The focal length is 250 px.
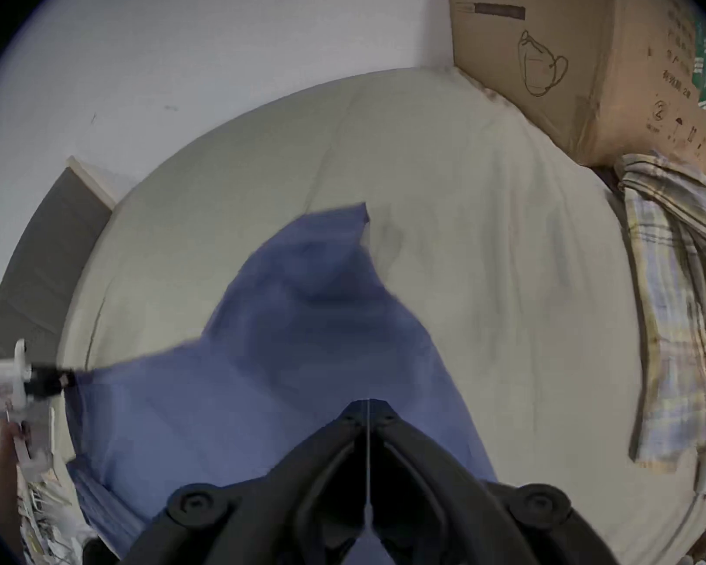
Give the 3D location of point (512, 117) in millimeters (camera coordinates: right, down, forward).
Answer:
(266, -291, 306)

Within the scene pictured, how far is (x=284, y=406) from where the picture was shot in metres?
0.182

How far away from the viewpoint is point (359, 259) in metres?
0.222

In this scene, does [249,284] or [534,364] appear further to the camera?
[249,284]

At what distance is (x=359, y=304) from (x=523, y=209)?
19.3 centimetres

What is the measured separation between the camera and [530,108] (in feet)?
0.987

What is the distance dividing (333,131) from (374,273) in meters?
0.306

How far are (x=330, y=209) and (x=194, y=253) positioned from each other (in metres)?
0.205

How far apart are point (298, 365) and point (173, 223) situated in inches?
15.30

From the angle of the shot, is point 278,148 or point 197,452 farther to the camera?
point 278,148

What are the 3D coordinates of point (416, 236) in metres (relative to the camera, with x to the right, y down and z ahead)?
(0.058, -0.042, 0.221)

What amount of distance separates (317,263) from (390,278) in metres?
0.073

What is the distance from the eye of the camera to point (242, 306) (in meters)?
0.233

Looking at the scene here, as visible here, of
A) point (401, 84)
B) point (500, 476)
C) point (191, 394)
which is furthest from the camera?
point (401, 84)

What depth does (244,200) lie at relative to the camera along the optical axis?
329 mm

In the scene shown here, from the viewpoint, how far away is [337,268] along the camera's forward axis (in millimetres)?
226

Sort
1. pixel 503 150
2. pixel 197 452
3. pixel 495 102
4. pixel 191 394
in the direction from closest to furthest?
1. pixel 197 452
2. pixel 191 394
3. pixel 503 150
4. pixel 495 102

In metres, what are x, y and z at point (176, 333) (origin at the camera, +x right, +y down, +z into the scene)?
(-0.210, 0.056, 0.243)

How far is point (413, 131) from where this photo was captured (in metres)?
0.322

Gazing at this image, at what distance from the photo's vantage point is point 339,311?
210mm

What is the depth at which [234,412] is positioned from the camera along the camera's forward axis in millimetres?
186

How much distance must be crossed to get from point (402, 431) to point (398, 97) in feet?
1.806

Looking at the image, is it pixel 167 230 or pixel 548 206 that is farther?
pixel 167 230
